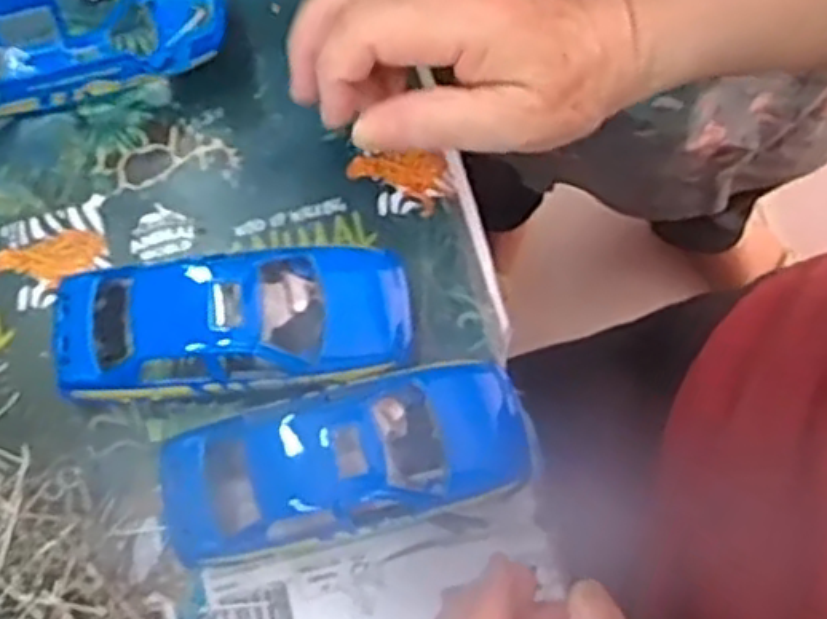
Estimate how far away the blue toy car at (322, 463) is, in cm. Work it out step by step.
Opposite edges: (162, 505), (524, 416)
True span ≈ 13.4 cm
Span in pixels = √((524 − 162)² + (505 − 416)²) = 373 px
Focal length ≈ 990 px
Distance from the camera = focal length × true span / span in pixels = 990 × 13.4 / 373 = 35.6 cm
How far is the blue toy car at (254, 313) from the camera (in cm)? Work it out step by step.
Opposite edges: (53, 342), (411, 302)
True span ≈ 13.4 cm
Span in pixels = √((411 − 53)² + (342 − 302)²) = 360 px
Distance from the camera = focal length × true span / span in pixels = 990 × 13.4 / 360 = 36.9 cm
